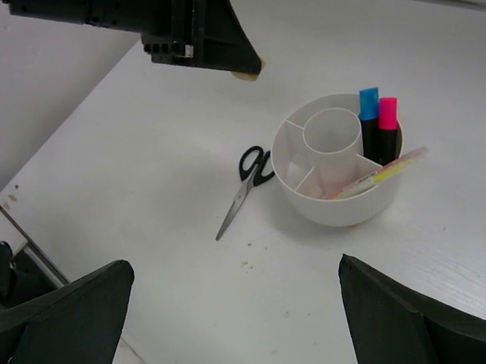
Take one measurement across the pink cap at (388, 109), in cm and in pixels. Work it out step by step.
Real span ≈ 3.3 cm
Endpoints: (388, 98), (388, 129)
Span in the image = 129 − 98 = 31 px
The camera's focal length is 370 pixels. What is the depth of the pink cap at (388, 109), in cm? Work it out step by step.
Distance = focal length × real span / span in the image = 370 × 3.3 / 31 = 39.4 cm
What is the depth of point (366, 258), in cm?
44.2
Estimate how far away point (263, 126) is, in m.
0.580
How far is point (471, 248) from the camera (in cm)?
40.8
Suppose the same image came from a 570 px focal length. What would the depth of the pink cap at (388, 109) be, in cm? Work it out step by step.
Distance = focal length × real span / span in the image = 570 × 3.3 / 31 = 60.7 cm
